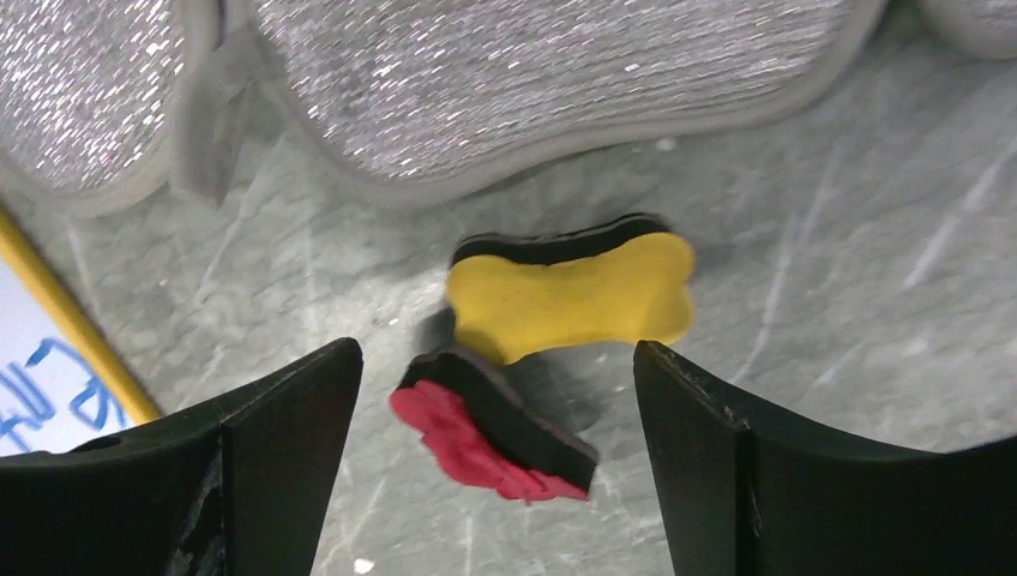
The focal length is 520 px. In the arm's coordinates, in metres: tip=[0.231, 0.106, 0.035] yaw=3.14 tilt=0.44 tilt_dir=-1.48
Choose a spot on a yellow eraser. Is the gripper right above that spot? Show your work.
Yellow eraser: pixel (584, 287)
Going straight down, the gripper lands at: (500, 334)
Gap right in the picture ≈ 0.025 m
Gap up in the picture ≈ 0.014 m
Picture right, in the arm's axes = (cos(yaw), sin(yaw)) = (cos(3.14), sin(3.14)) = (-1.000, 0.002)
Picture up, in the arm's axes = (-sin(yaw), cos(yaw)) = (-0.002, -1.000)
Move = gap right × picture right + gap up × picture up = 0.025 × (-1.000, 0.002) + 0.014 × (-0.002, -1.000) = (-0.025, -0.014) m
Goal = tip + move = (0.231, 0.106) + (-0.025, -0.014) = (0.206, 0.092) m
Distance to move = √((-0.025)² + (-0.014)²) = 0.029 m
Lined up (within 0.02 m)? 0.029 ≥ 0.02, so no
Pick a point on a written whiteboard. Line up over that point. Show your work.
Written whiteboard: pixel (61, 408)
Going straight down, the gripper lands at: (500, 334)
Gap right in the picture ≈ -0.164 m
Gap up in the picture ≈ -0.041 m
Picture right, in the arm's axes = (cos(yaw), sin(yaw)) = (cos(3.14), sin(3.14)) = (-1.000, 0.002)
Picture up, in the arm's axes = (-sin(yaw), cos(yaw)) = (-0.002, -1.000)
Move = gap right × picture right + gap up × picture up = -0.164 × (-1.000, 0.002) + (-0.041) × (-0.002, -1.000) = (0.164, 0.041) m
Goal = tip + move = (0.231, 0.106) + (0.164, 0.041) = (0.395, 0.147) m
Distance to move = √(0.164² + 0.041²) = 0.169 m
Lined up before the move (within 0.02 m)? 0.169 ≥ 0.02, so no
